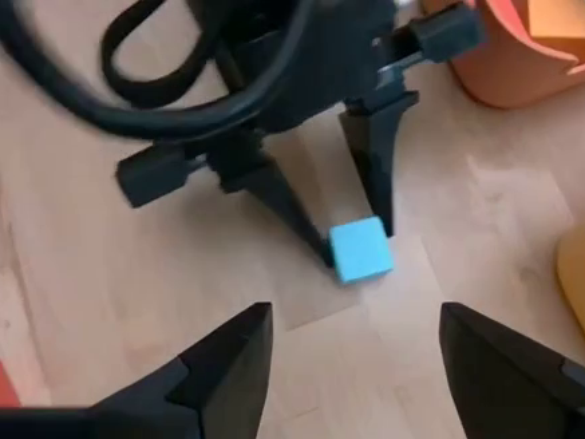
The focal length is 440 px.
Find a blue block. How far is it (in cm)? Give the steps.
Position in the image: (356, 238)
Endpoints: (353, 223), (367, 277)
Span in pixels = √((367 − 353)² + (277 − 223)²) = 56 px
Physical span ≈ 3.0 cm
Depth = focal length × physical span / span in pixels = 440 × 3.0 / 56 = 23.6 cm
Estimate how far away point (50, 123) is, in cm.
27.8
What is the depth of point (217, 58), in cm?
19.1
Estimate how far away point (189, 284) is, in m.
0.258
